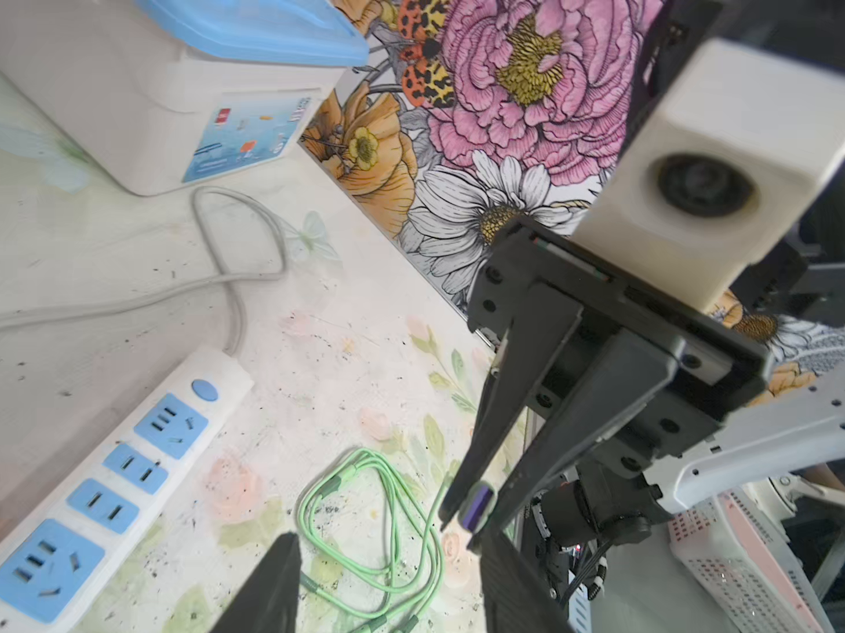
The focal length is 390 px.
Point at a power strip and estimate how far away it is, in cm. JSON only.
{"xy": [26, 595], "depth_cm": 18.7}
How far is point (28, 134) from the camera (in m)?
0.349
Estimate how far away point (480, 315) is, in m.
0.176
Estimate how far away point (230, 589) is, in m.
0.263
